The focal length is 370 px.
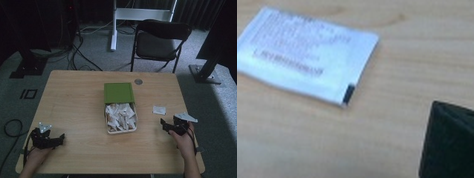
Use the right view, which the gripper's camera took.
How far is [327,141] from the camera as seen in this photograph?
0.155 meters

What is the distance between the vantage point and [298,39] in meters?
0.184

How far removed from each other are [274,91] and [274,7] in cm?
6.2

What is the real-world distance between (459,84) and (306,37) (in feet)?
0.244

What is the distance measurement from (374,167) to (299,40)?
0.239ft

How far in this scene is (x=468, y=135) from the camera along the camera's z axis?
0.293 ft

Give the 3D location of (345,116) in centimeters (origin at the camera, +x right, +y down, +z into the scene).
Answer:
(-0.5, 1.2, 16.4)

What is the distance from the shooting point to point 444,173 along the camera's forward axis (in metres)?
0.096

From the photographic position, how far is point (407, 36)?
7.95 inches

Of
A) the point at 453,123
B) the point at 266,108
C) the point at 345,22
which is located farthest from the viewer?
the point at 345,22

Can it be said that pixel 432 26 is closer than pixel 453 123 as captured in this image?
No

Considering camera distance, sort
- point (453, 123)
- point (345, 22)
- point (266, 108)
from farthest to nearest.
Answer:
1. point (345, 22)
2. point (266, 108)
3. point (453, 123)

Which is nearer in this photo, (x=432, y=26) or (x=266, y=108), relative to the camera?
(x=266, y=108)

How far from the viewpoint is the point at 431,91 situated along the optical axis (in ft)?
0.588

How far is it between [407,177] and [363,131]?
0.083 ft

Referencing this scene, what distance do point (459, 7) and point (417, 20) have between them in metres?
0.027

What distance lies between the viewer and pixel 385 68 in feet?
0.608

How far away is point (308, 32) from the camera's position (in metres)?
0.187

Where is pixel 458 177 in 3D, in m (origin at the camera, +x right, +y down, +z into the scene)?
(0.023, 0.021, 0.092)

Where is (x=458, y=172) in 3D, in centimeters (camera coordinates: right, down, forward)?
(2.3, 1.9, 9.2)

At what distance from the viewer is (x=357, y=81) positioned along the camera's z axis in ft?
0.563

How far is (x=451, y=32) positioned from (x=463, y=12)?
0.73 inches
